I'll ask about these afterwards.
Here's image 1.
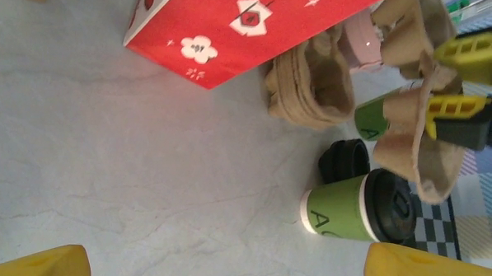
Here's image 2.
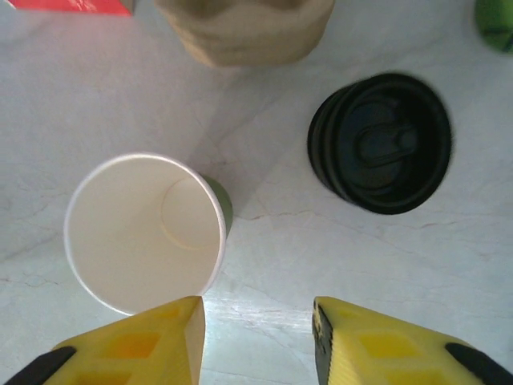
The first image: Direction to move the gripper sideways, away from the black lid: left.
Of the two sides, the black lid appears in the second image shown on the right.
